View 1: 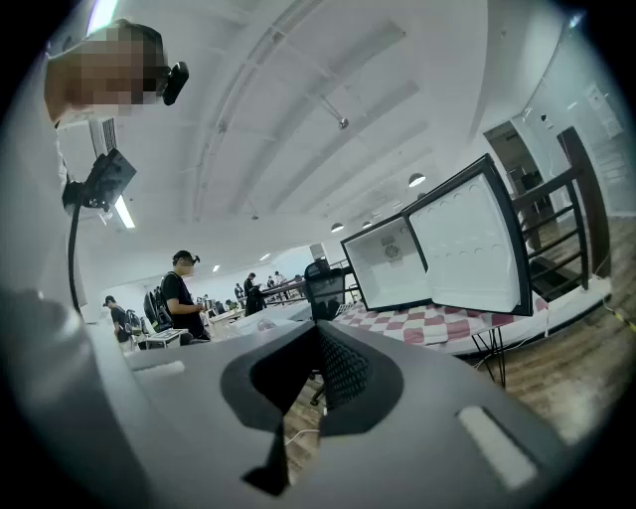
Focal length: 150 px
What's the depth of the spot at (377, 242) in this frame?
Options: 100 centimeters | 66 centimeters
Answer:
100 centimeters
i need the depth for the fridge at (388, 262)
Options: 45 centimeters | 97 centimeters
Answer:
97 centimeters
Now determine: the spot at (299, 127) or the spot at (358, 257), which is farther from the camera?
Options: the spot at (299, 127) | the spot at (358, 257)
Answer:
the spot at (299, 127)
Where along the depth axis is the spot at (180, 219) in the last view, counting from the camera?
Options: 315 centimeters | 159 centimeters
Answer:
315 centimeters
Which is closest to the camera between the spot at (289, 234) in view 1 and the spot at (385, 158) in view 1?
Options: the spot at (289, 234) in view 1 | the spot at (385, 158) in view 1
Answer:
the spot at (385, 158) in view 1
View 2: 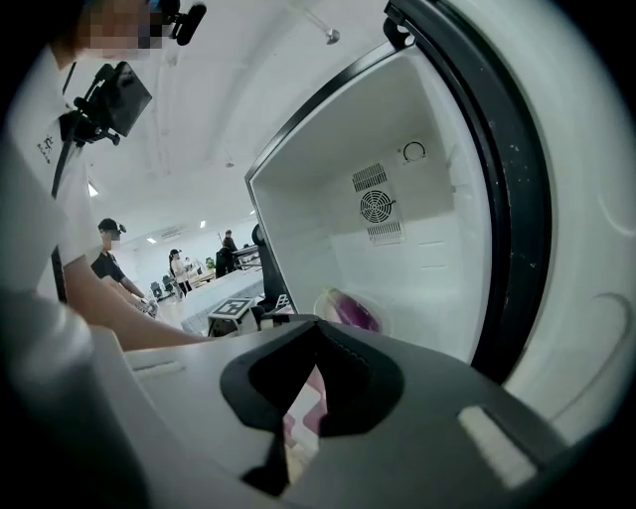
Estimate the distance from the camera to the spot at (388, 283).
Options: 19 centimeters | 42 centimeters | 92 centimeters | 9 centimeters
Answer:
42 centimeters
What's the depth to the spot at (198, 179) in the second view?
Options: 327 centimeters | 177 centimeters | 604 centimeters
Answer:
327 centimeters
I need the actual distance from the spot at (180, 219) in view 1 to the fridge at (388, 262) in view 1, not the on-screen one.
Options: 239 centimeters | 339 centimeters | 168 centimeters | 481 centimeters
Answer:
481 centimeters
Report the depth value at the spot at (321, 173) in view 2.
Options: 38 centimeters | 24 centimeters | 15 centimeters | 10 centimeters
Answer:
38 centimeters
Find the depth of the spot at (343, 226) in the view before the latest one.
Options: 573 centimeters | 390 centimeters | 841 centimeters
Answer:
573 centimeters
